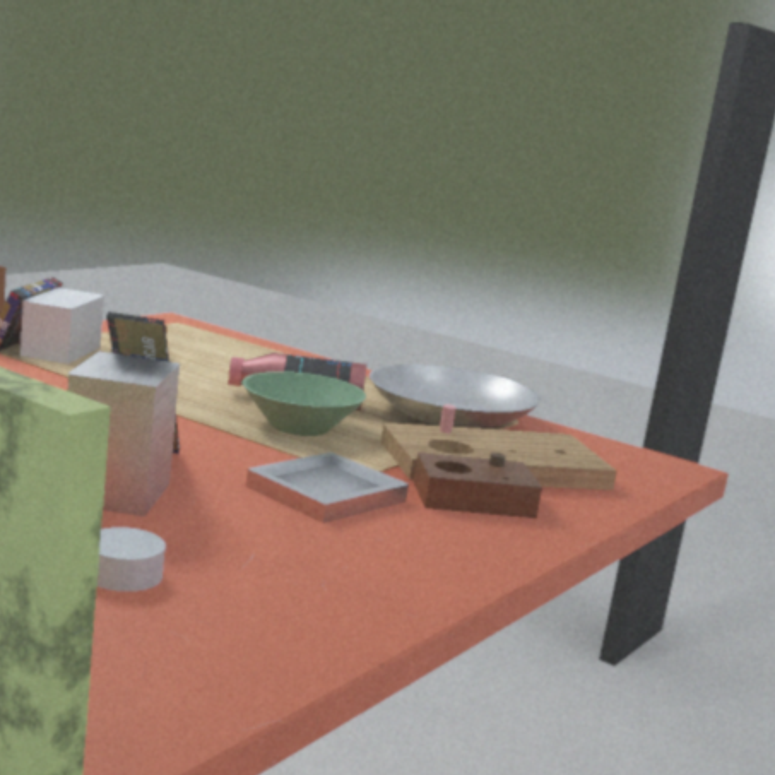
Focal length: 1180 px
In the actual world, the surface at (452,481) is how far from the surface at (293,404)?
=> approximately 0.180 m
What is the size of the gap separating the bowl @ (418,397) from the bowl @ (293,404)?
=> approximately 0.037 m
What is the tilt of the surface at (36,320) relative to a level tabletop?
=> approximately 90 degrees
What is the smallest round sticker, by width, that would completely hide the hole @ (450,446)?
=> approximately 0.042 m
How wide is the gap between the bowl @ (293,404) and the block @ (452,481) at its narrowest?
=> approximately 0.096 m
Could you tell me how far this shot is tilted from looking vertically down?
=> approximately 76 degrees
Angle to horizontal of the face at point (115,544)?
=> approximately 0 degrees
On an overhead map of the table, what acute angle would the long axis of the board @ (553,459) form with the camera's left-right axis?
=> approximately 14 degrees
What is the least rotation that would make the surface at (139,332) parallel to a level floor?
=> approximately 53 degrees
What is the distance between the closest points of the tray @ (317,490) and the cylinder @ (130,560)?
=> approximately 0.161 m
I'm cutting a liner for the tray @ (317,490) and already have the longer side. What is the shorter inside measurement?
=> approximately 0.073 m
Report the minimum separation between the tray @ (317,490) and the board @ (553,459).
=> approximately 0.041 m
